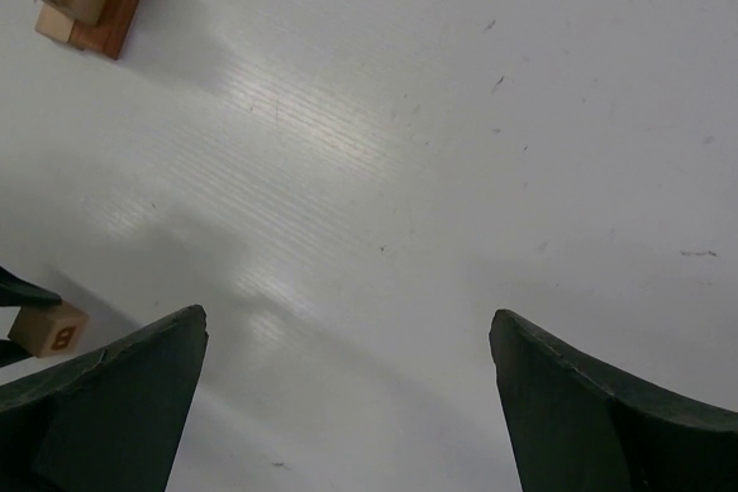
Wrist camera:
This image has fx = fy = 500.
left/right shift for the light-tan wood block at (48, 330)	20.3 centimetres left
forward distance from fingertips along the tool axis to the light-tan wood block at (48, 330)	8.8 centimetres
